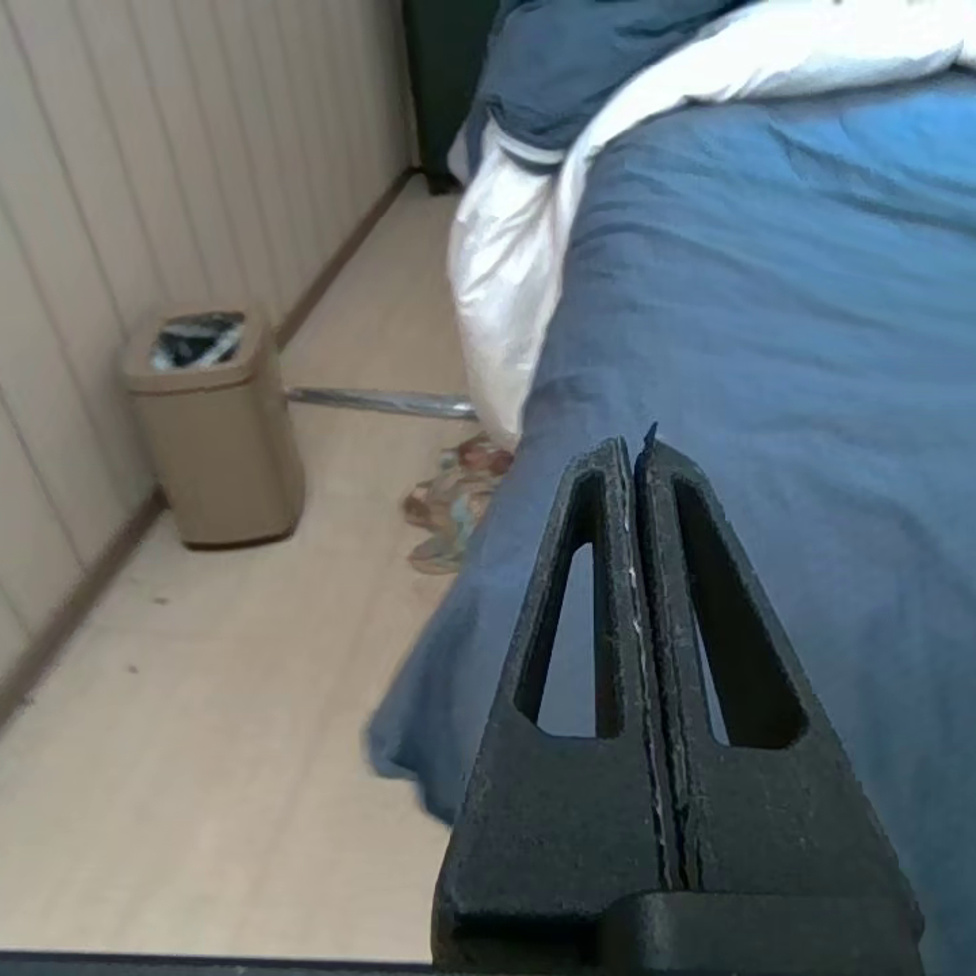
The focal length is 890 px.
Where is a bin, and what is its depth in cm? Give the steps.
Position in the image: (210, 411)
Edge pixels: (146, 441), (286, 410)
Size in the image = √((286 − 146)² + (441 − 410)²) = 143 px
True size ≈ 15.6 cm
Distance from the camera = focal length × true size ÷ size in the image = 890 × 15.6 ÷ 143 = 97.1 cm
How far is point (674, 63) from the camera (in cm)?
83.1
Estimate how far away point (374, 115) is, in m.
1.73
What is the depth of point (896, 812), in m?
0.38
